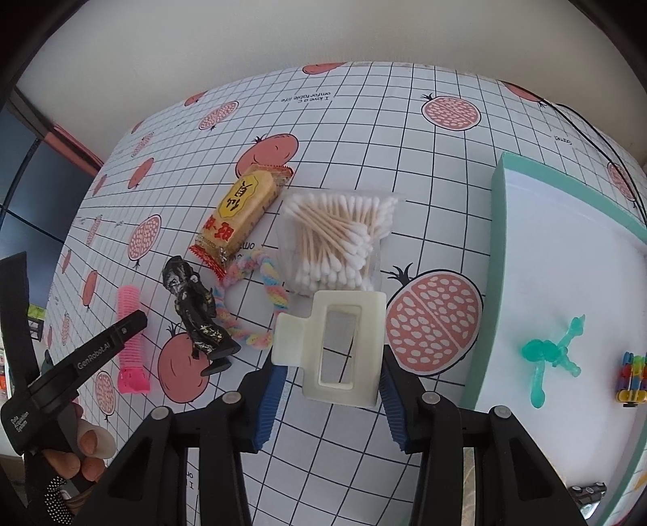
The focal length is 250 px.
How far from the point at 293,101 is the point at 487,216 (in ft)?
0.926

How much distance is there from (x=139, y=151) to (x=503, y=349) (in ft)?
2.428

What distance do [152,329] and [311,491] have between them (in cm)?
22.9

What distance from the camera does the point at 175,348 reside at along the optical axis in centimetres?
20.9

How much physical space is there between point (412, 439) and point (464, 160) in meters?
0.217

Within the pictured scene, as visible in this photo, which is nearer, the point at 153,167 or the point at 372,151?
the point at 372,151

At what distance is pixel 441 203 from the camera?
17.3 centimetres

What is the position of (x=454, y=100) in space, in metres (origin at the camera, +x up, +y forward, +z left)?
(0.212, 0.199, -0.145)

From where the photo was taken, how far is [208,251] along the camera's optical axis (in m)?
0.203

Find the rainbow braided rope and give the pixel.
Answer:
(259, 302)

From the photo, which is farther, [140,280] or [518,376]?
[140,280]

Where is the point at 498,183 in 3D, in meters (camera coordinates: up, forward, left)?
(0.080, 0.150, -0.134)

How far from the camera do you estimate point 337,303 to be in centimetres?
11.4

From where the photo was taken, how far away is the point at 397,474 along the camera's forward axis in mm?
127

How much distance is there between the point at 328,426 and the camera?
0.149 metres

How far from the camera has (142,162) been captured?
385mm

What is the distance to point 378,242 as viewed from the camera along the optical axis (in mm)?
173

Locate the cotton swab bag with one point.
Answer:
[338, 243]

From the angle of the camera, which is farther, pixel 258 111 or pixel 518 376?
pixel 258 111
